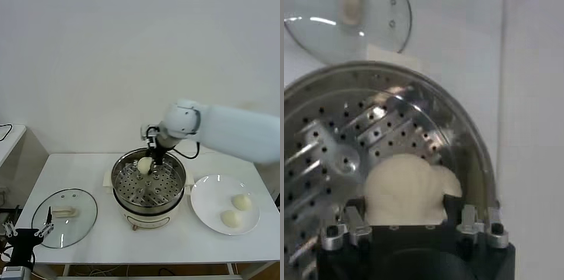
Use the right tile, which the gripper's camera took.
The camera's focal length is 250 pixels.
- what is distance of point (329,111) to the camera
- I'd estimate 32.5 cm.
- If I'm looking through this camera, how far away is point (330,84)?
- Close to 30.2 cm.
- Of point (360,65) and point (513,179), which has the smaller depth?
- I'd say point (360,65).
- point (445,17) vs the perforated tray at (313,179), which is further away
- Point (445,17) lies farther out.
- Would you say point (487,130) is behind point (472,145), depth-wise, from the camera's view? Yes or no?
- Yes
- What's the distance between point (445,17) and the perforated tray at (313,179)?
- I'd say 51.9 cm.
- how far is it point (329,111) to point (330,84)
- About 3.9 cm.
